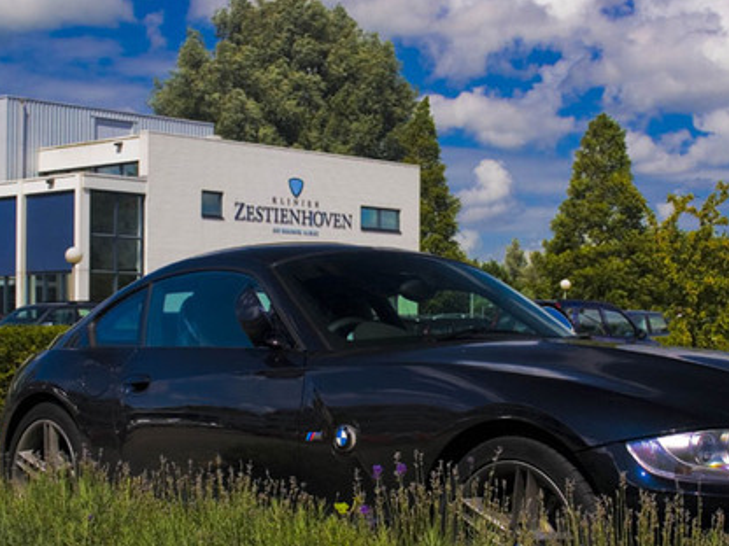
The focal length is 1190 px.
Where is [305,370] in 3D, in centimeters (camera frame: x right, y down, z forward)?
(-24, 39, 480)

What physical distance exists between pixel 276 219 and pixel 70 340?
46.4 m

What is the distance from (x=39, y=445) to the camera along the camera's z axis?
20.6 feet

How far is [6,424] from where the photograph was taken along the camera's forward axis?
655cm

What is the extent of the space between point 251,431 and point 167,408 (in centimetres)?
61

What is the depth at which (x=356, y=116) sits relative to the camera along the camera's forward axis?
259 feet

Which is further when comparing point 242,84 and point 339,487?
point 242,84

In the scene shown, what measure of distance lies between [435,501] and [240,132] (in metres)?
71.6

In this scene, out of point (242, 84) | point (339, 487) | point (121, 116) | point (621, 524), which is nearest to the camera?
point (621, 524)

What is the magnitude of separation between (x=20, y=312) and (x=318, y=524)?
27833 millimetres

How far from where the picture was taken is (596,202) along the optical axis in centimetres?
5484

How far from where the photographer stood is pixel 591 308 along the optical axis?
2935 centimetres

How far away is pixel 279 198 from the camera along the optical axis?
52.9 metres

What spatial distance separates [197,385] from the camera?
524cm

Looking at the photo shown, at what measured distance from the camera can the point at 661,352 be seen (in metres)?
4.60

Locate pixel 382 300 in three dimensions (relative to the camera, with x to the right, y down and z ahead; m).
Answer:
(0.08, 0.12, 5.21)

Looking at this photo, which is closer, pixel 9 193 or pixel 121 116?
pixel 9 193

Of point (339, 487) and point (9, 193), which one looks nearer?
point (339, 487)

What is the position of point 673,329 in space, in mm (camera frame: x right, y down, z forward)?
(5830, 1071, 22145)

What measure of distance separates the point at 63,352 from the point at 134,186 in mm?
43144

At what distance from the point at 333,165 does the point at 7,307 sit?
51.3ft

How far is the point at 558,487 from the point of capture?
3855mm

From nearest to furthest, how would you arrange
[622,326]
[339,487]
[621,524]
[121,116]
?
[621,524], [339,487], [622,326], [121,116]
